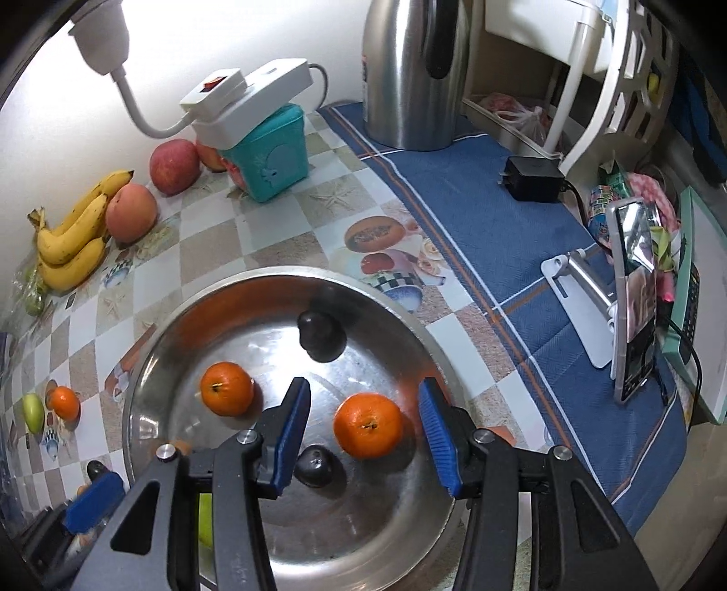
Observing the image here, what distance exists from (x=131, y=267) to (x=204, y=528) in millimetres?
277

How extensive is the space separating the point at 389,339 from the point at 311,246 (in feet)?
0.362

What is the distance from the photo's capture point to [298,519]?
143 mm

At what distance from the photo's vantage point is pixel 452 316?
0.658ft

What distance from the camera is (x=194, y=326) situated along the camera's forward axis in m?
0.180

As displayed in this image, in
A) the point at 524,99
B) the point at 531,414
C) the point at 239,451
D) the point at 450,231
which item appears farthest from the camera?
the point at 524,99

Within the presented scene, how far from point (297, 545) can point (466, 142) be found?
46.8cm

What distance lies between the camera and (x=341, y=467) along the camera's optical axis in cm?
15.9

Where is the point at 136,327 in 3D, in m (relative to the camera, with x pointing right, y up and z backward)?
(-0.215, -0.014, -0.203)

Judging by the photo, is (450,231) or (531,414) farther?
(450,231)

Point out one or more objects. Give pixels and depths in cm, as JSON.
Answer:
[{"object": "green fruit", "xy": [205, 523], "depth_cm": 11.3}, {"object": "orange", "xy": [367, 425], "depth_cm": 14.0}, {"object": "metal bowl", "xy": [150, 345], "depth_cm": 16.1}]

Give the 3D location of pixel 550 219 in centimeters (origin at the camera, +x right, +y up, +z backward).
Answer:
(21.3, 10.6, -25.1)

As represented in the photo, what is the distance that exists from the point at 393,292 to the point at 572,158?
0.295 metres

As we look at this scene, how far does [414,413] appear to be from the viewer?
0.168 m

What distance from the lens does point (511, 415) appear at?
167 millimetres

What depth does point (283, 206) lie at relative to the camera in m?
0.257

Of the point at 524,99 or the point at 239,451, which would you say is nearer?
the point at 239,451

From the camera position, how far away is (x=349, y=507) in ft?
0.481
